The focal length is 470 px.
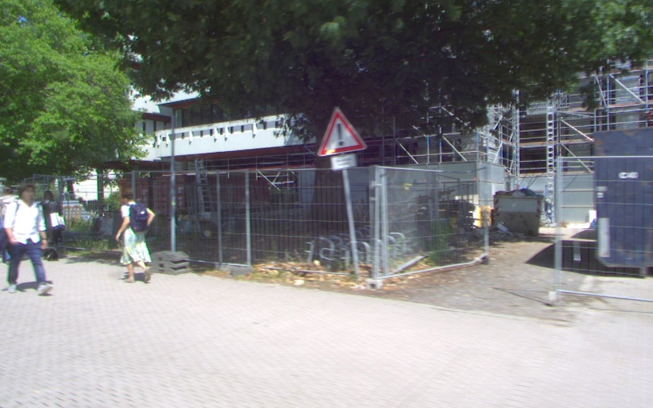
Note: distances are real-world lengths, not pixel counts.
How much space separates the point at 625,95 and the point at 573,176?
6.03 meters

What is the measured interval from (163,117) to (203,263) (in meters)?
42.7

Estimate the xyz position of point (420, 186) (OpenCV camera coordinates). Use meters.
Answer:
(2.04, -0.37, 10.09)

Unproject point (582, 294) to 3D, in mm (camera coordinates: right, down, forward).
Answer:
(3485, 1185, 6254)

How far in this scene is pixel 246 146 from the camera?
3736 cm

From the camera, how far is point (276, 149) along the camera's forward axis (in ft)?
122

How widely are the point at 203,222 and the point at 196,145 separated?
75.2ft

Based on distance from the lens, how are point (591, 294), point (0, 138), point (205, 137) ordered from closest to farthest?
point (591, 294), point (0, 138), point (205, 137)

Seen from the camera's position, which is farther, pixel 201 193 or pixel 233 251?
pixel 201 193

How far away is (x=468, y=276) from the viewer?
28.6 feet

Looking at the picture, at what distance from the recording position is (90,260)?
11.2m

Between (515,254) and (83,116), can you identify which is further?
(83,116)

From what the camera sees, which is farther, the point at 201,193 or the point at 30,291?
the point at 201,193

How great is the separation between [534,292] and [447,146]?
2351 centimetres

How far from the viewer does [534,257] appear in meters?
11.1

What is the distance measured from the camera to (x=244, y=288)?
7908 millimetres

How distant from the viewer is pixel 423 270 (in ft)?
31.0

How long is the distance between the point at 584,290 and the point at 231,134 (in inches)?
1323

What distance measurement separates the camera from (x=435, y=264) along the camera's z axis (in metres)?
9.96

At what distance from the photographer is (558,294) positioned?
7.00 metres

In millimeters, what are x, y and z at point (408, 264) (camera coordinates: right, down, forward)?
(1598, 1131, 9127)

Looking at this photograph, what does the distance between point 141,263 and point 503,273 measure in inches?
266

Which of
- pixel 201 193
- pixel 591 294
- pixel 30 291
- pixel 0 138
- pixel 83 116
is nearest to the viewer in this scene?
pixel 591 294
